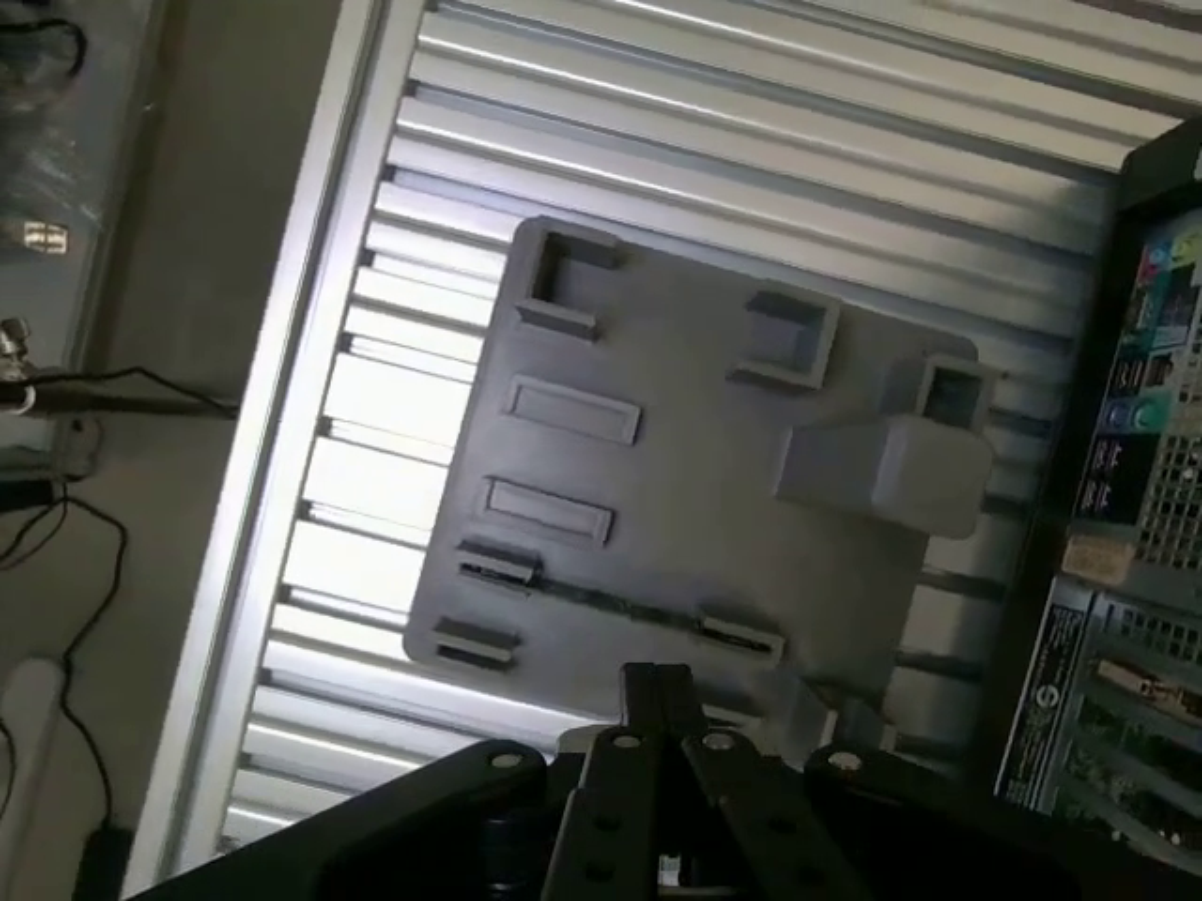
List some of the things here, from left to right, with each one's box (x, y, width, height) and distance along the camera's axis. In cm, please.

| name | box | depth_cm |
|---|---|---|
| gray plastic board | [406, 220, 571, 510] | 33.0 |
| black computer case | [967, 120, 235, 755] | 30.3 |

